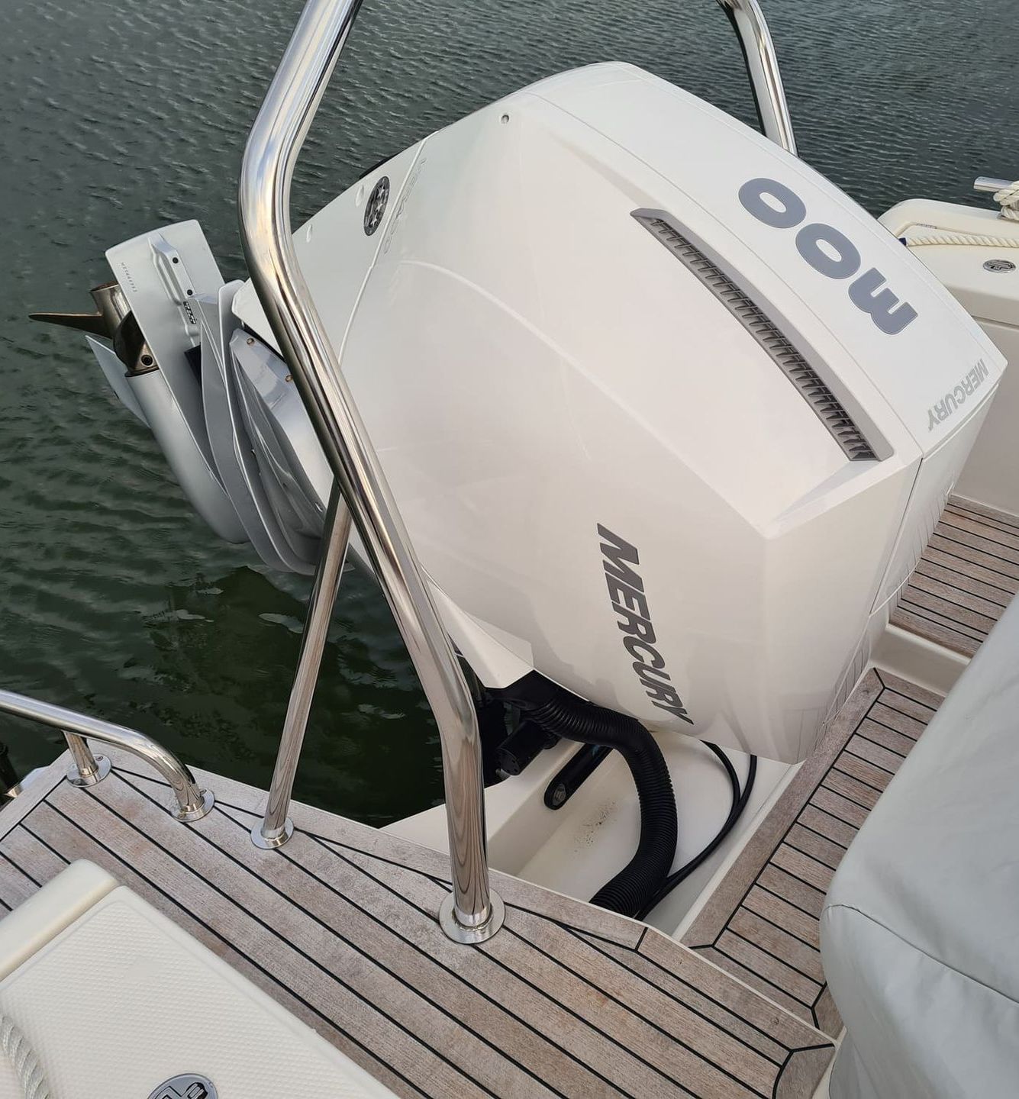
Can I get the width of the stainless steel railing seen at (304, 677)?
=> 0.03 metres
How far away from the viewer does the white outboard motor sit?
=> 2.10 metres
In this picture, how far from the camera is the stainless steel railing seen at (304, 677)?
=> 2.22 metres
